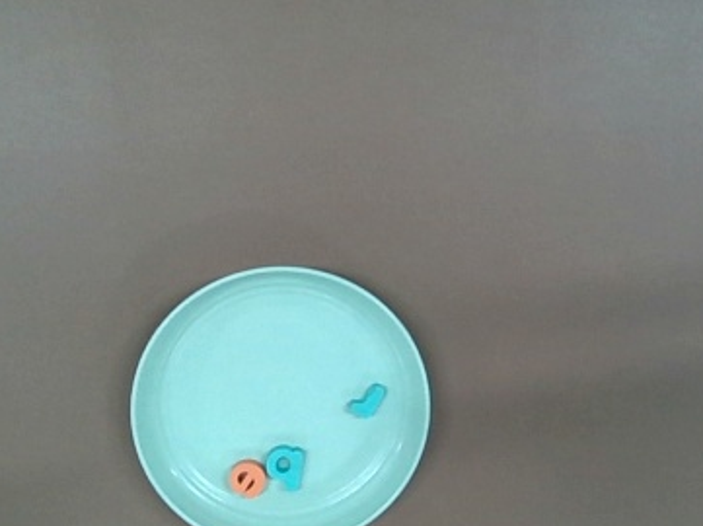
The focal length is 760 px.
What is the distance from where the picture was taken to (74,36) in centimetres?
48.4

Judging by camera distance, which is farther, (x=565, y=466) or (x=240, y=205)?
(x=565, y=466)

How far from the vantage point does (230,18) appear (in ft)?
1.61

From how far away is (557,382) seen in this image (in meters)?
0.54

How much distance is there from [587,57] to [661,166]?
3.64 inches

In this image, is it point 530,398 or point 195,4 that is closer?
point 195,4

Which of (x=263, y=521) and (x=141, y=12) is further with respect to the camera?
(x=263, y=521)

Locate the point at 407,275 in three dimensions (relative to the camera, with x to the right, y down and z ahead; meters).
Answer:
(0.039, 0.009, 0.521)

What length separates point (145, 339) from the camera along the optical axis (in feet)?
1.68

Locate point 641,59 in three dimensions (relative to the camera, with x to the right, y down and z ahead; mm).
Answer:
(198, -138, 516)

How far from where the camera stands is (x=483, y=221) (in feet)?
1.71

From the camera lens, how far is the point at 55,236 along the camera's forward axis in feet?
1.63

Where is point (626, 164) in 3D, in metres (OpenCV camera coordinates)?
(0.191, -0.068, 0.524)

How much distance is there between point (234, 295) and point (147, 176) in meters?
0.10

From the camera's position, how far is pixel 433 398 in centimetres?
53.3

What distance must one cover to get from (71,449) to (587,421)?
36.8 cm

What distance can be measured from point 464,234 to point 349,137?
0.10m

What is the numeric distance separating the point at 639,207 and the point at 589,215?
0.04 meters

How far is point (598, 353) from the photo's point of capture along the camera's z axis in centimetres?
53.9

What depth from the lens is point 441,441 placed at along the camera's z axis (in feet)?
1.76

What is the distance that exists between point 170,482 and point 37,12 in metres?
0.32
